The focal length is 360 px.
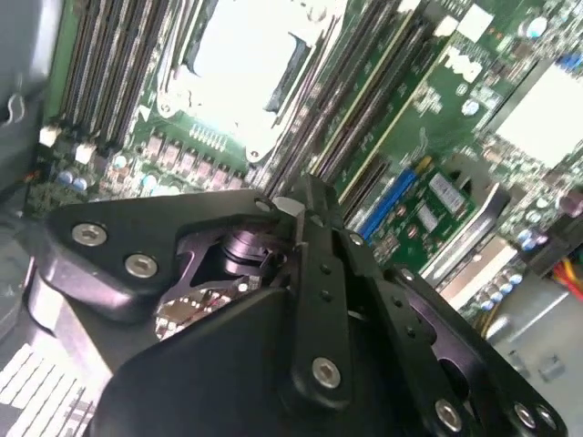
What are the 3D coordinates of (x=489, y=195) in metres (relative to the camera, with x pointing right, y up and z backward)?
(0.085, 0.009, -0.152)

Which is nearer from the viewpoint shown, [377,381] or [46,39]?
[377,381]

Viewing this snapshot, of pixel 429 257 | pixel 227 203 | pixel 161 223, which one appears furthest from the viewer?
pixel 429 257

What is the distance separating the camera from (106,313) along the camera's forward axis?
0.07m

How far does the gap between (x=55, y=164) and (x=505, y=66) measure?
10.48 inches

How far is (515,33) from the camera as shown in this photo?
0.593 ft

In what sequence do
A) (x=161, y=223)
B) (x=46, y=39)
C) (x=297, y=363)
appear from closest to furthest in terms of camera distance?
(x=297, y=363)
(x=161, y=223)
(x=46, y=39)

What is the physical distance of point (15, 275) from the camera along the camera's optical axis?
0.612ft

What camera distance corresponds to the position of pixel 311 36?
0.18m

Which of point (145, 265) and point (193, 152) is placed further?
point (193, 152)

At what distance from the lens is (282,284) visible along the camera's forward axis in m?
0.10

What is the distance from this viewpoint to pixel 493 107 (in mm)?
199

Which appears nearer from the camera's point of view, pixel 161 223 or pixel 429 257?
pixel 161 223

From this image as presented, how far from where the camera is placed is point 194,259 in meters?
0.10

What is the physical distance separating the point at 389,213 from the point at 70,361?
0.18 m

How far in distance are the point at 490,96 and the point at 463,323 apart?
14.3cm

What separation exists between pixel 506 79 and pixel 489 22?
0.03m

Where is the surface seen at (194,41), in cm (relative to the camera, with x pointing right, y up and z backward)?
(-4.9, 8.8, -18.2)

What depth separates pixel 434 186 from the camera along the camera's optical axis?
0.610ft

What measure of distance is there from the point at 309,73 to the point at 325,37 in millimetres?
19

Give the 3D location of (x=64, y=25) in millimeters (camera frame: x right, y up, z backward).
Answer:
(-117, 98, -184)

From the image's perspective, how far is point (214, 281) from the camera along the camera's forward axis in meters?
0.11

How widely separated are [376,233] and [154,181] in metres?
0.14
